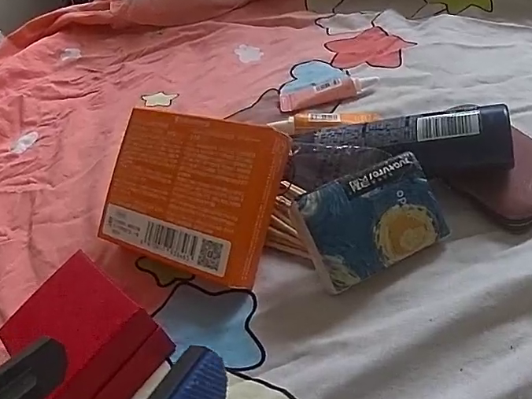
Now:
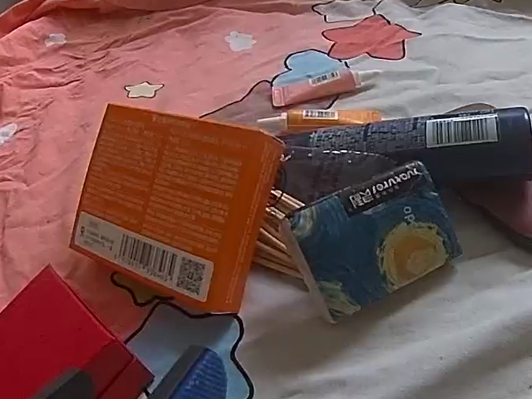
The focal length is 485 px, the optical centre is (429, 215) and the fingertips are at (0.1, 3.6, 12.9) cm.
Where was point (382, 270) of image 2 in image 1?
[378, 245]
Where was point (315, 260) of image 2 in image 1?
[320, 236]
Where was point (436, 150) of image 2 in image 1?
[425, 143]
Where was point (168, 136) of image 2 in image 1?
[190, 134]
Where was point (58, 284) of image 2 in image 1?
[89, 267]
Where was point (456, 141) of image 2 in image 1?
[443, 134]
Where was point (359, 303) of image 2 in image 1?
[359, 275]
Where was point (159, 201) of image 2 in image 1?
[181, 191]
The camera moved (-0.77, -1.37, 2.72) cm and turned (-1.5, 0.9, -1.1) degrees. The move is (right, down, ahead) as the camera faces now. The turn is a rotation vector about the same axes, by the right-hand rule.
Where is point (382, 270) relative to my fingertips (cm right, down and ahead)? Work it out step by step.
In image 1: (378, 245)
Lens distortion: small
Without the rotation = (378, 245) rotated by (1.5, -0.9, 1.1) degrees = (370, 231)
Disparity in y = 231 - 270 = -39 px
Pixels from centre = 231 - 215 = 16 px
Depth = (focal length * move down - pixels from centre * move ahead) / disparity = (485 * (-1.37) - 16 * 2.72) / (-39) = (-664.45 - 43.52) / (-39) = -707.97 / (-39) = 18.2 cm
Right of the camera = (x - centre x) * depth / focal length = (382 - 429) * 18.2 / 485 = -1.8 cm
Down from the camera = (y - centre y) * depth / focal length = (270 - 215) * 18.2 / 485 = 2.1 cm
Offset = (right, down, depth) - fingertips = (-1.8, 2.1, 18.2) - (0.1, 3.6, 12.9) = (-1.9, -1.5, 5.3) cm
Between the fingers? no
